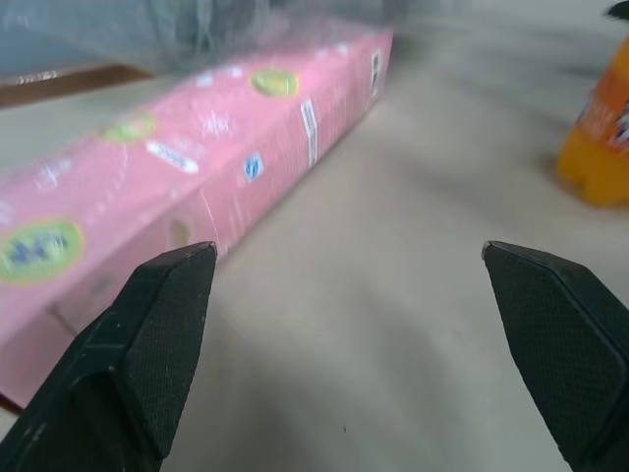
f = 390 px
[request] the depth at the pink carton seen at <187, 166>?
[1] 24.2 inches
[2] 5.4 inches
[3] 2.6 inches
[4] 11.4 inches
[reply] [2] 5.4 inches
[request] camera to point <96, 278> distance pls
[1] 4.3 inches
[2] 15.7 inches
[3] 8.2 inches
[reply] [1] 4.3 inches
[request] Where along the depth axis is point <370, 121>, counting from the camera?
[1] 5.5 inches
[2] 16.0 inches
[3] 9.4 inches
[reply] [3] 9.4 inches
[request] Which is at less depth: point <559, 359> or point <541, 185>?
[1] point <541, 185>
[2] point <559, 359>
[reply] [2] point <559, 359>
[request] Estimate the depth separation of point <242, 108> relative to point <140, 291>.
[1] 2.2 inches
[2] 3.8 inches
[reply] [2] 3.8 inches
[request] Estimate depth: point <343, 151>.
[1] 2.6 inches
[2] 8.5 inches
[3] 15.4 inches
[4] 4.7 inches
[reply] [2] 8.5 inches
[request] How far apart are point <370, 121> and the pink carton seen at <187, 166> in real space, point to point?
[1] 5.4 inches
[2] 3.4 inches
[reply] [1] 5.4 inches
